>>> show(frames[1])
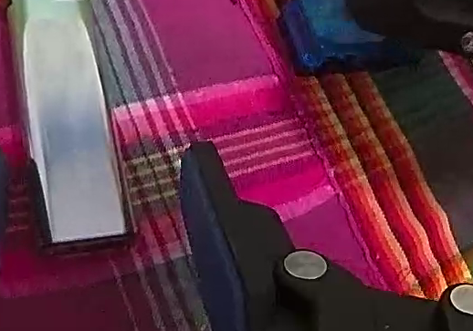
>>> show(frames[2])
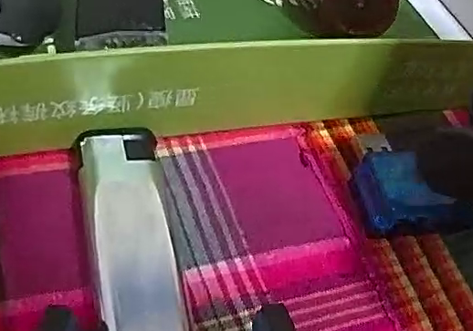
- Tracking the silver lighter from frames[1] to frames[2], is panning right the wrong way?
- No
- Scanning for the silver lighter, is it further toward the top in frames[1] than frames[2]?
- Yes
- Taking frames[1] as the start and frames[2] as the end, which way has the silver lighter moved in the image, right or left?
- Right
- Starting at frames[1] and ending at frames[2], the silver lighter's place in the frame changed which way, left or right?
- Right
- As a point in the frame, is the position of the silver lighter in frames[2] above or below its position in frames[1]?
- Below
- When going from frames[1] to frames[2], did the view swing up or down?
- Up
